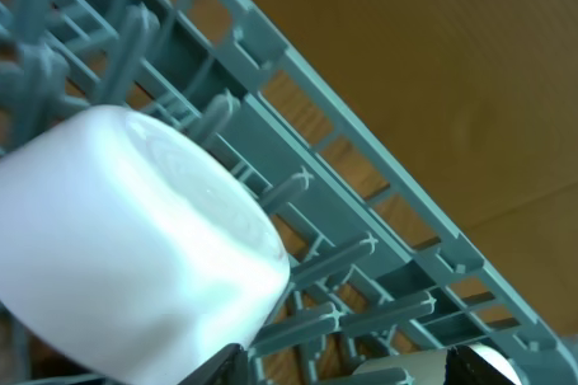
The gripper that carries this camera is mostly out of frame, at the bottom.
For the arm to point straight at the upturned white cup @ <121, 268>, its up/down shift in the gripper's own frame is 0.8 centimeters up.
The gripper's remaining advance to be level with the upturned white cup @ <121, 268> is 2.9 centimeters.
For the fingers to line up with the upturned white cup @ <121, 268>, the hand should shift 6.5 centimeters to the left.
